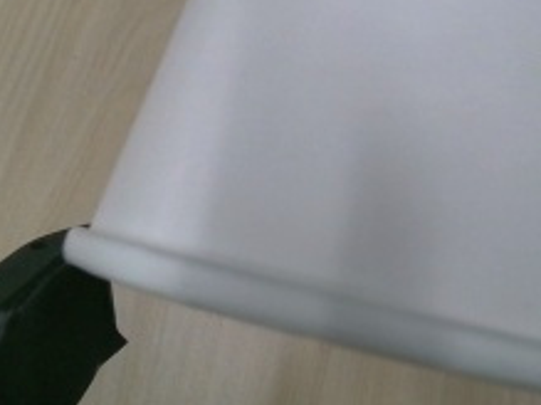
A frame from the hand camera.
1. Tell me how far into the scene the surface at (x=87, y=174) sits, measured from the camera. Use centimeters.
Around 22 cm.
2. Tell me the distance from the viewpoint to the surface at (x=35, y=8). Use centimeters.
Around 25 cm.
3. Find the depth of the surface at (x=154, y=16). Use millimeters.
Around 245 mm.
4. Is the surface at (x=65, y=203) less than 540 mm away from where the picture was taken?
Yes.
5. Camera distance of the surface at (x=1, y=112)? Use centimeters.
Around 24 cm.
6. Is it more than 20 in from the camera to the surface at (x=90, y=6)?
No.
